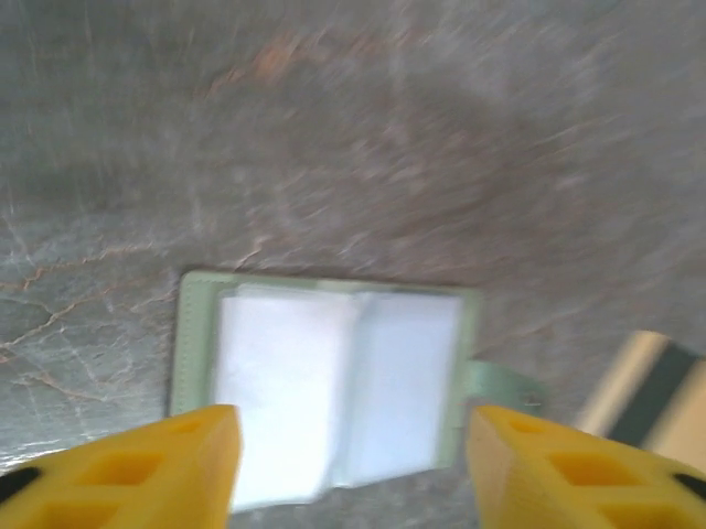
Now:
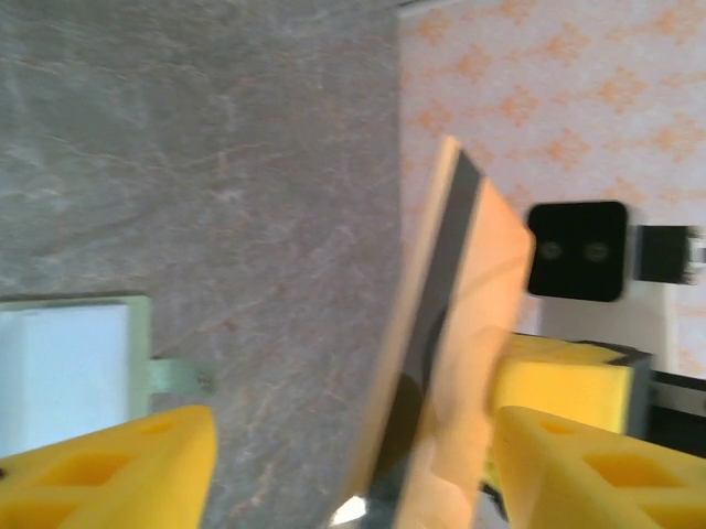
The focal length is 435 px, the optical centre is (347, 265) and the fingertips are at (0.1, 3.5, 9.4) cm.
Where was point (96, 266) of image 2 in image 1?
[436, 253]
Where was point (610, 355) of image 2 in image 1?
out of view
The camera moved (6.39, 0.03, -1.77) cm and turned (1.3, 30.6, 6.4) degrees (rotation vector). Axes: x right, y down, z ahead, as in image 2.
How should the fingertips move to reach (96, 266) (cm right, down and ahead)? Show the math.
In image 1: (436, 253)
Lens distortion: small
Corrected for the turn = (436, 253) rotated by (-1.3, -30.6, -6.4) degrees = (196, 266)
Shift in x = 196 - 96 = 100 px
Pixels from centre = 196 - 347 = -151 px
Depth = (focal length * move right - pixels from centre * move ahead) / shift = (435 * 6.39 - (-151) * (-1.77)) / 100 = (2779.65 - 267.27) / 100 = 2512.38 / 100 = 25.1 cm
Right of the camera = (x - centre x) * depth / focal length = (96 - 347) * 25.1 / 435 = -14.5 cm
Down from the camera = (y - centre y) * depth / focal length = (266 - 265) * 25.1 / 435 = 0.1 cm
From the fingertips = (right, down, depth) - fingertips = (-14.5, 0.1, 25.1) - (0.1, 3.5, 9.4) = (-14.6, -3.4, 15.7) cm
If I closed now, would that point be between the fingertips? no
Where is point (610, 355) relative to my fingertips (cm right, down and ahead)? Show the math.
In image 1: out of view, so can't triangulate
Depth: about 13.0 cm
Right of the camera = (x - centre x) * depth / focal length = (610 - 347) * 13.0 / 435 = 7.9 cm
Down from the camera = (y - centre y) * depth / focal length = (355 - 265) * 13.0 / 435 = 2.7 cm
From the fingertips = (right, down, depth) - fingertips = (7.9, 2.7, 13.0) - (0.1, 3.5, 9.4) = (7.8, -0.8, 3.6) cm
If I closed now, would that point be between the fingertips? no
